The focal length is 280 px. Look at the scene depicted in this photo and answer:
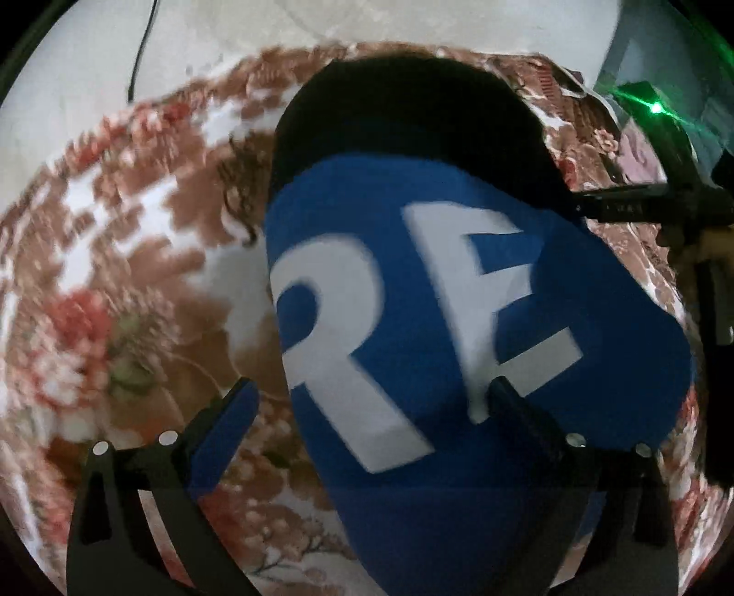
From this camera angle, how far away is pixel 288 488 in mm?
139

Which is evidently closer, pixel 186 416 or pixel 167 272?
pixel 186 416

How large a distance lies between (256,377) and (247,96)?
42.8 centimetres

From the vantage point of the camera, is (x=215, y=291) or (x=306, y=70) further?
(x=306, y=70)

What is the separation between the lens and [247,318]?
190 mm

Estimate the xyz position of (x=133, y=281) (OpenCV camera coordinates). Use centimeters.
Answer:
(-22.0, -1.9, 19.0)

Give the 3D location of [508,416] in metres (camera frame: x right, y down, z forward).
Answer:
(0.049, 0.041, 0.087)

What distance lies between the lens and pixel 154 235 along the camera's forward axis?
0.22 metres

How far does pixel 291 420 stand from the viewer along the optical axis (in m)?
0.16

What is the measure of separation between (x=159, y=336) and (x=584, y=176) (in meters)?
0.63

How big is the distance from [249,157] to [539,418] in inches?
14.26

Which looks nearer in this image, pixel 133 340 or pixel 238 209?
pixel 133 340

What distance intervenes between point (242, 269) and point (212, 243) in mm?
48

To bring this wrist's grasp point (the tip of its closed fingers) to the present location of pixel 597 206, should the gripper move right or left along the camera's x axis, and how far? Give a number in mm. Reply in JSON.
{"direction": "right", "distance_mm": 170}

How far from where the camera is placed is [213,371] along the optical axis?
0.548 feet

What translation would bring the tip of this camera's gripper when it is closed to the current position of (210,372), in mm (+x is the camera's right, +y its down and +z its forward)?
(-110, 13, 36)

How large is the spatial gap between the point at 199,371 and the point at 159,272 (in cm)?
10.8

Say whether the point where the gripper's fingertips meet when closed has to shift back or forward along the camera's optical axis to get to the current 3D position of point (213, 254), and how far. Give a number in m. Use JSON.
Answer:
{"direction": "forward", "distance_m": 0.084}

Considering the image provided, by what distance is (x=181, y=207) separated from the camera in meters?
0.24

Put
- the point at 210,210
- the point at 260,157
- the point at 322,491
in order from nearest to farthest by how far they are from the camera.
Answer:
the point at 322,491
the point at 210,210
the point at 260,157

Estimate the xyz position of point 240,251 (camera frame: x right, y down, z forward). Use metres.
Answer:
(-0.111, -0.043, 0.219)

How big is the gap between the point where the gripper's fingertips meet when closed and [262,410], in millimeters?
83

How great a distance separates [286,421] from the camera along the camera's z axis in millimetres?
160

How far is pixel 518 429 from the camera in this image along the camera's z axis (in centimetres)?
8.0

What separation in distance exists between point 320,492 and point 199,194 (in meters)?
0.30

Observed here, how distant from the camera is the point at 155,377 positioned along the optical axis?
0.15 m

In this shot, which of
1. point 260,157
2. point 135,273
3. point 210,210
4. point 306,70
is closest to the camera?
point 135,273
